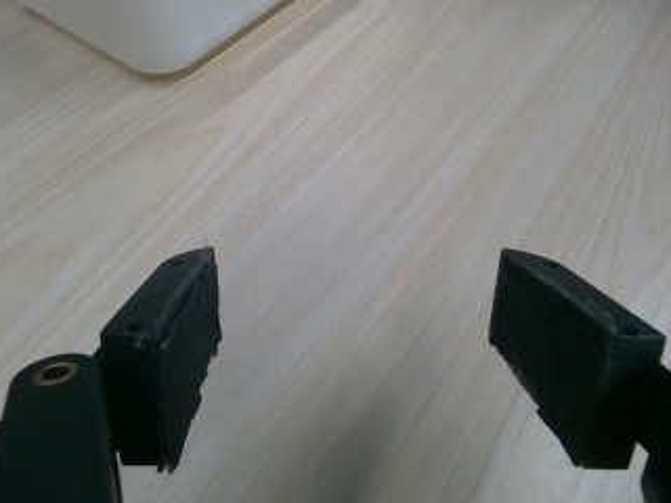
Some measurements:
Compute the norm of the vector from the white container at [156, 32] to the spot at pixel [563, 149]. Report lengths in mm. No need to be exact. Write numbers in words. one hundred eighty-four millimetres
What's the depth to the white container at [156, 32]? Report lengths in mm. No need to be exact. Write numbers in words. one hundred ninety-seven millimetres
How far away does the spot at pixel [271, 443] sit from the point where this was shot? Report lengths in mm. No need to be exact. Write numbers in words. one hundred thirty-four millimetres
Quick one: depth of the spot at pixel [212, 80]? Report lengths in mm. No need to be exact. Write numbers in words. two hundred fifteen millimetres
